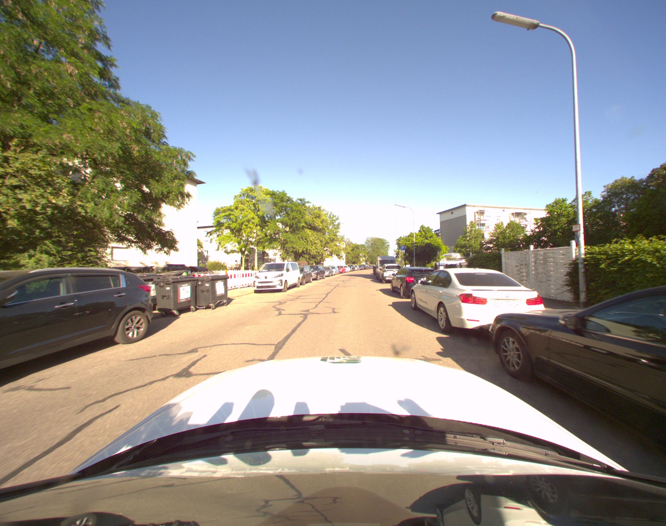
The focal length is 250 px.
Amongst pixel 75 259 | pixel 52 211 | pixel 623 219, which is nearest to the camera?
pixel 52 211

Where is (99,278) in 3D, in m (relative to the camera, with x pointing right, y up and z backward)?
(-4.66, -0.32, -4.87)

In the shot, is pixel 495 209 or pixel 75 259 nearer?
pixel 75 259

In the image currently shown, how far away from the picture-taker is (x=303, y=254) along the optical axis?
5408 cm

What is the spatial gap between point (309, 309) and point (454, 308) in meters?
5.00

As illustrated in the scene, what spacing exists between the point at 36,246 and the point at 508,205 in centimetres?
8300

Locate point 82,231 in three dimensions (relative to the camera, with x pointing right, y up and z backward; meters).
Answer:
(-8.67, 1.01, -8.46)

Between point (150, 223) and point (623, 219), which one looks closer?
point (150, 223)

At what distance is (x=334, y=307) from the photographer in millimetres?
8792

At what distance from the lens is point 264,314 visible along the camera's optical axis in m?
7.92

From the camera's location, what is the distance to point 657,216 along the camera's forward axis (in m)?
12.4

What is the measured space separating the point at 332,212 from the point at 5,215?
65188 mm

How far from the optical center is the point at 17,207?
7229mm

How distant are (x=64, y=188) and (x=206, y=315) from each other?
272 inches

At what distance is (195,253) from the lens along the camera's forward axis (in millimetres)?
33602

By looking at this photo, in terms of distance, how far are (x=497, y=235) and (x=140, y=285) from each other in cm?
6387

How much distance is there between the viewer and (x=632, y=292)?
2.16 m

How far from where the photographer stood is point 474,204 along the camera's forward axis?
64482 millimetres

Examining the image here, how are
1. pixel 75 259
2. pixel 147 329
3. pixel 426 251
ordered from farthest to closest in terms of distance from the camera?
1. pixel 426 251
2. pixel 75 259
3. pixel 147 329

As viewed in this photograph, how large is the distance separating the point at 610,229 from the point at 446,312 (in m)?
41.2

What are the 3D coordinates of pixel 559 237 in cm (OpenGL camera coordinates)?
(2886, 311, -3241)

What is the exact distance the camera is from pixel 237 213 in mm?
39282
